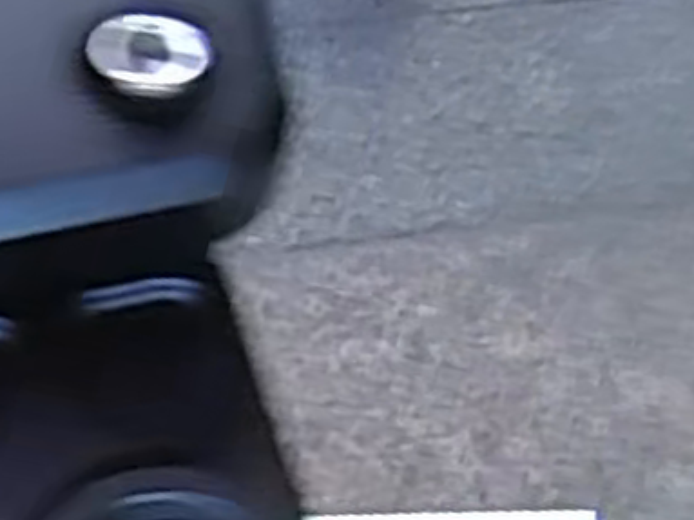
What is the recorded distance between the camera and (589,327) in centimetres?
47.6

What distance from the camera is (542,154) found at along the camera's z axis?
1.686 feet

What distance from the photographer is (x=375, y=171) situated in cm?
50.8

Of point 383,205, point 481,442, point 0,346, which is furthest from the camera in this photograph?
point 383,205

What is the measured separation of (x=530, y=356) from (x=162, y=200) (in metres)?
0.307

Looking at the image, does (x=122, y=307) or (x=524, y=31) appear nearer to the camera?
(x=122, y=307)

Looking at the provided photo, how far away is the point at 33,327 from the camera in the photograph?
7.69 inches

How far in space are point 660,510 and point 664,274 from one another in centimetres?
8.7

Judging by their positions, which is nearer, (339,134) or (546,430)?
(546,430)

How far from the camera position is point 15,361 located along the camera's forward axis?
194mm

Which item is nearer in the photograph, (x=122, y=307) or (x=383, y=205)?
(x=122, y=307)

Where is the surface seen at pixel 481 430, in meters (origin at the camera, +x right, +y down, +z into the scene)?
(0.044, 0.056, 0.456)

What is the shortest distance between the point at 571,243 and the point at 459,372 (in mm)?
66

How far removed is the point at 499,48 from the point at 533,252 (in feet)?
0.302

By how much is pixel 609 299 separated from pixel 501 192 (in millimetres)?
57

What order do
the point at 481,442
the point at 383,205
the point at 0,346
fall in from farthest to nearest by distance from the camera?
the point at 383,205, the point at 481,442, the point at 0,346

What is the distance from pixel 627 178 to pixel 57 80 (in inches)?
14.05

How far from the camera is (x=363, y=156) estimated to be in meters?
0.510

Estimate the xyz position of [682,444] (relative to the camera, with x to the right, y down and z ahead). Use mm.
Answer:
(110, 61, 455)

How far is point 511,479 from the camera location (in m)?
0.447

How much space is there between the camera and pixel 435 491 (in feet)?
1.463

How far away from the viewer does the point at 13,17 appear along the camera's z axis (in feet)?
0.599

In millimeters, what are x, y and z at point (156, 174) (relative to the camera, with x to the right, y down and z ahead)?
(-25, -11, 178)
